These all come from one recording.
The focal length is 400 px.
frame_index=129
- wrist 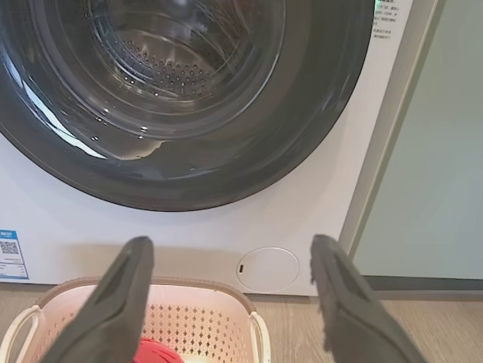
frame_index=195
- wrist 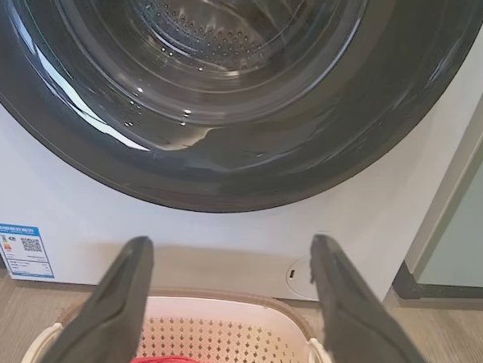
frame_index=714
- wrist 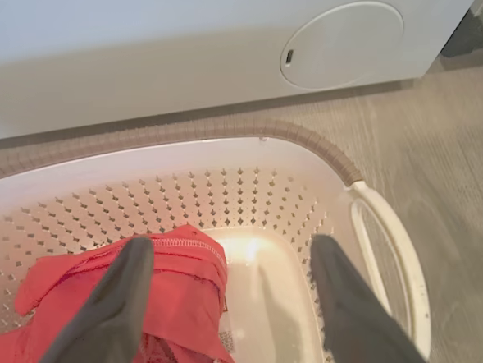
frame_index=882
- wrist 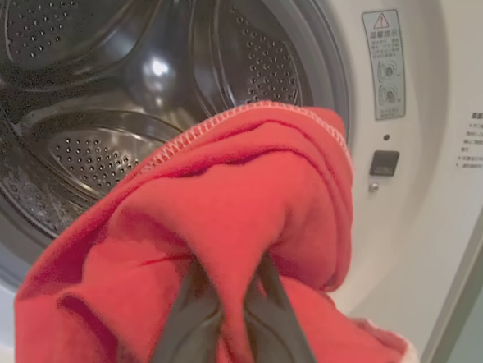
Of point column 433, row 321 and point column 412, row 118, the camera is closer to point column 412, row 118.
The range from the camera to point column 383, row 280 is 369 mm.
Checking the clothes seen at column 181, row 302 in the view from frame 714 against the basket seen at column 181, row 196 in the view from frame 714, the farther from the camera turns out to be the basket.
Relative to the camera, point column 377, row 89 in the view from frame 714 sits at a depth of 470 mm.
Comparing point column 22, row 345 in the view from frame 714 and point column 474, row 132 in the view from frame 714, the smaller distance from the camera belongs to point column 22, row 345 in the view from frame 714.
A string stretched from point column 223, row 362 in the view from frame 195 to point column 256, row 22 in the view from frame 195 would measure 427 mm.
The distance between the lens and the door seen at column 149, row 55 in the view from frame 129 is 528 mm.
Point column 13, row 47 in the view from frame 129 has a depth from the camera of 486 mm.
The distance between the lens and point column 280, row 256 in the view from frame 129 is 693 mm.
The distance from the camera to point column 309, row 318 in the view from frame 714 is 352 mm.
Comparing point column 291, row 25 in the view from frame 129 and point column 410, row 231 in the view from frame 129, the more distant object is point column 410, row 231 in the view from frame 129.
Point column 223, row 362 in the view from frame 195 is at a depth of 539 mm.
